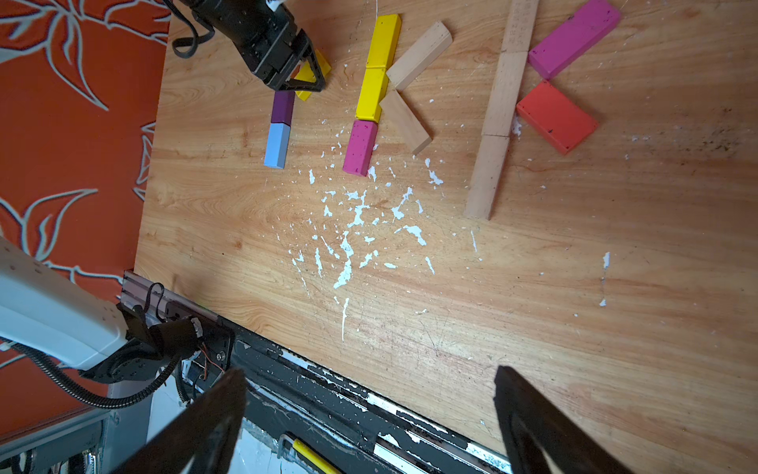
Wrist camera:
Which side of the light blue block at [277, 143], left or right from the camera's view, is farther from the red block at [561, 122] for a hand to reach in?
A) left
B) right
A) left
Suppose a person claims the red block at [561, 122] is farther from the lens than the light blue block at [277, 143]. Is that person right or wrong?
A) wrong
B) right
A) wrong
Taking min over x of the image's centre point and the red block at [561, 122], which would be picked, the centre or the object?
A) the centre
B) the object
A) the centre
